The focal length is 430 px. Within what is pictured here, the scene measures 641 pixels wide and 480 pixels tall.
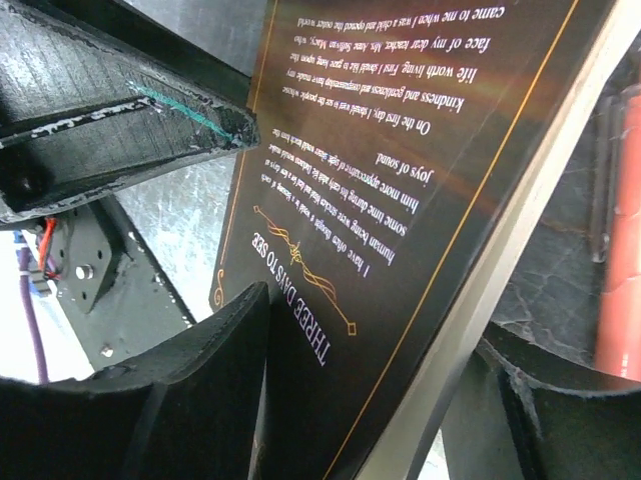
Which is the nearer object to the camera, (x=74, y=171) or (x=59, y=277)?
(x=74, y=171)

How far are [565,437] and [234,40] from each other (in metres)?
0.202

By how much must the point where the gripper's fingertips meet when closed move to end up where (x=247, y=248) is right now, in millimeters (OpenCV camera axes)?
(-38, -14, 26)

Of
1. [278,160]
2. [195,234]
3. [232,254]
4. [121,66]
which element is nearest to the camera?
[121,66]

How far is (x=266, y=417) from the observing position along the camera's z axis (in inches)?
5.14

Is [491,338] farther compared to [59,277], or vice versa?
[59,277]

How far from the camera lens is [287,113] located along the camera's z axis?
0.158 meters

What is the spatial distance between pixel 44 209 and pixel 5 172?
15 millimetres

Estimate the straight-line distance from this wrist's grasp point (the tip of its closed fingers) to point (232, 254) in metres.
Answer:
0.061

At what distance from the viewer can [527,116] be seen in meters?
0.076

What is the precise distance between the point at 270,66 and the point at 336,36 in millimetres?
45

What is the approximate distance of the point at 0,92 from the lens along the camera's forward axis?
0.423 ft

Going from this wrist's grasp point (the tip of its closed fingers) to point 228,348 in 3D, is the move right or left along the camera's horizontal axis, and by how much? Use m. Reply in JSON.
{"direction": "left", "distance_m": 0.030}

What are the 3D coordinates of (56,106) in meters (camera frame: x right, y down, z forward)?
(-0.078, -0.040, 0.133)

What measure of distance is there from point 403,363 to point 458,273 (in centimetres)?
2.3

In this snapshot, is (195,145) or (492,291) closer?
(492,291)

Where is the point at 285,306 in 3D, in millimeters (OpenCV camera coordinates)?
(-10, 21, 137)

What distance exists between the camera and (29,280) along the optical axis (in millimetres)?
379

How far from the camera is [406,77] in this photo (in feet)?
0.347

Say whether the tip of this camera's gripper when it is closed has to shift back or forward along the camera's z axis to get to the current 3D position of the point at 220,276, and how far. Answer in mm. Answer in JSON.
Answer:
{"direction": "forward", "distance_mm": 49}

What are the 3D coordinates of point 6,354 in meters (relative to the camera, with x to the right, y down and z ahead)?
(-0.304, 0.112, 0.442)

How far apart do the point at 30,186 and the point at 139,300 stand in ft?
0.474

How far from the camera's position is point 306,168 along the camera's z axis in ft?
0.463

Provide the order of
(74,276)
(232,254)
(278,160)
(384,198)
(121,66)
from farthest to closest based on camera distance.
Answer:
(74,276), (232,254), (278,160), (121,66), (384,198)

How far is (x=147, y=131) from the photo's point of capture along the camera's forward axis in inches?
5.61

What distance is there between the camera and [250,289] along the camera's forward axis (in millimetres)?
135
